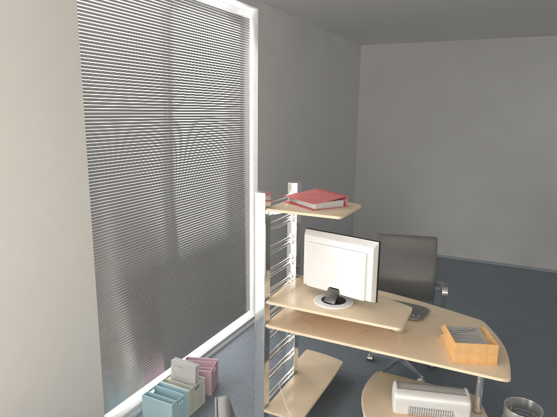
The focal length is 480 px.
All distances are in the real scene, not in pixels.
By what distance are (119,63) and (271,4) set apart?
1936mm

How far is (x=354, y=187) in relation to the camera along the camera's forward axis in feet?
24.1

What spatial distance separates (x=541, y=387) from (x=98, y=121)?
369cm

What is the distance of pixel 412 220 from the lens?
7.08m

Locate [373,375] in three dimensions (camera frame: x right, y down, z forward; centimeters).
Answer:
(65, 114, 329)

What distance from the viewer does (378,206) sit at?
286 inches

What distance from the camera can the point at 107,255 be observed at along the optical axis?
303 centimetres

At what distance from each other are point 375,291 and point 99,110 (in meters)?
1.95

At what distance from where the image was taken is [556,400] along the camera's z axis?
351cm

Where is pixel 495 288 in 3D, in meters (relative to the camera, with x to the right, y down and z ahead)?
(2.58, 0.95, 5.74)

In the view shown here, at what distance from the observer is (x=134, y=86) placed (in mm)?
3085

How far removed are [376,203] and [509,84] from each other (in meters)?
2.39

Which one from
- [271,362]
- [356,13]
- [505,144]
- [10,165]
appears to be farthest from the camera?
[505,144]

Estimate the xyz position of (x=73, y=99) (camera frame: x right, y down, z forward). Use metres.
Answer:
(-1.10, -0.59, 2.60)

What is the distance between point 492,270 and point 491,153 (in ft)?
5.11

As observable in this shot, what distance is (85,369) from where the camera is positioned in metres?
2.86

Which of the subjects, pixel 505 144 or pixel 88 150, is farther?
pixel 505 144

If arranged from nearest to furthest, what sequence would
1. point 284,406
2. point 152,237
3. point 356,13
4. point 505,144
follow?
point 284,406, point 152,237, point 356,13, point 505,144

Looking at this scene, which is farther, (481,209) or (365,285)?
(481,209)

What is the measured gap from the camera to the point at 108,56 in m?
2.87

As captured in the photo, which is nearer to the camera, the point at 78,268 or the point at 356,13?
the point at 78,268

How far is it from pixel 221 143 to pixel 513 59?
428cm

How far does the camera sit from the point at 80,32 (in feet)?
8.80
